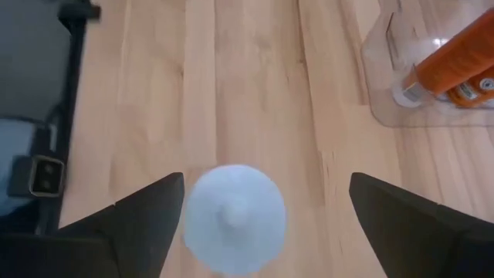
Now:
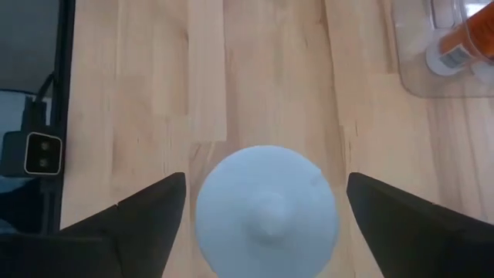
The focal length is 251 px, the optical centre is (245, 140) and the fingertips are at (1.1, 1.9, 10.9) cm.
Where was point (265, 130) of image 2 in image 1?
[252, 155]
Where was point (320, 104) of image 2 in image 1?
[301, 132]
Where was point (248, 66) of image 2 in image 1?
[236, 99]
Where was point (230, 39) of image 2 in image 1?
[221, 76]
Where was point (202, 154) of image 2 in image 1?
[193, 177]
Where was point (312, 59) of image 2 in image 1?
[293, 93]
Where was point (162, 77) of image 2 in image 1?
[158, 108]
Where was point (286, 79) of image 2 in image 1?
[271, 111]
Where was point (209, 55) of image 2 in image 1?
[202, 89]
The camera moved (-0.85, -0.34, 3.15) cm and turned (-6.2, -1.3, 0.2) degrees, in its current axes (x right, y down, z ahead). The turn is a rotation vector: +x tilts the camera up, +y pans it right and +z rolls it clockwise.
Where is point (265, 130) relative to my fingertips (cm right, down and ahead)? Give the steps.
Same point in image 1: (252, 155)
Lens distortion: small
Without the rotation = (252, 155) rotated by (6.2, 1.3, -0.2) degrees = (258, 128)
Shift in x = 258 - 265 = -7 px, too small to triangulate
Depth ≈ 30.6 cm
Right of the camera = (x - centre x) * depth / focal length = (265 - 245) * 30.6 / 251 = 2.4 cm
Down from the camera = (y - centre y) * depth / focal length = (130 - 140) * 30.6 / 251 = -1.2 cm
From the fingertips = (right, down, depth) - fingertips = (2.4, -1.2, 30.6) - (1.1, 1.9, 10.9) = (1.3, -3.1, 19.7) cm
Between the fingers? no
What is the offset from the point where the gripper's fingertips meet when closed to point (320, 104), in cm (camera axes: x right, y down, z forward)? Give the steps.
Same point in image 1: (301, 132)
Lens distortion: small
Without the rotation = (301, 132) rotated by (6.2, 1.3, -0.2) degrees = (307, 104)
Shift in x = 307 - 320 = -13 px
Pixels from centre = 307 - 245 = 62 px
Depth = (focal length * move right - pixels from centre * move ahead) / shift = (251 * (-0.85) - 62 * 3.15) / (-13) = (-213.35 - 195.3) / (-13) = -408.65 / (-13) = 31.4 cm
Right of the camera = (x - centre x) * depth / focal length = (320 - 245) * 31.4 / 251 = 9.4 cm
Down from the camera = (y - centre y) * depth / focal length = (104 - 140) * 31.4 / 251 = -4.5 cm
From the fingertips = (right, down, depth) - fingertips = (9.4, -4.5, 31.4) - (1.1, 1.9, 10.9) = (8.3, -6.4, 20.5) cm
Between the fingers? no
